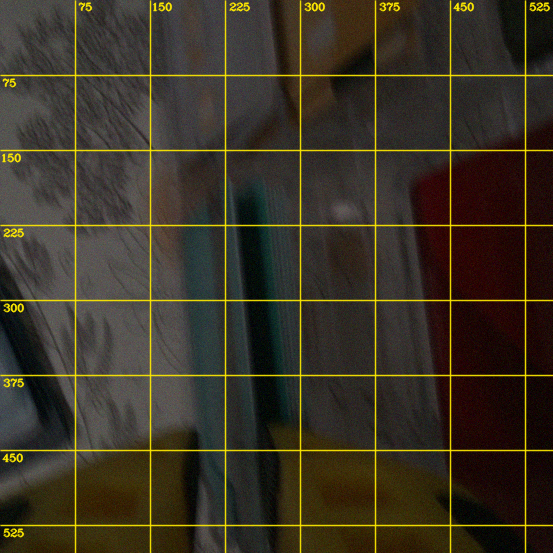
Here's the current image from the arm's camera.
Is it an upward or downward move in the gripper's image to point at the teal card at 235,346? Up
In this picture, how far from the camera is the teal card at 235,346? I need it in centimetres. 9.6 centimetres
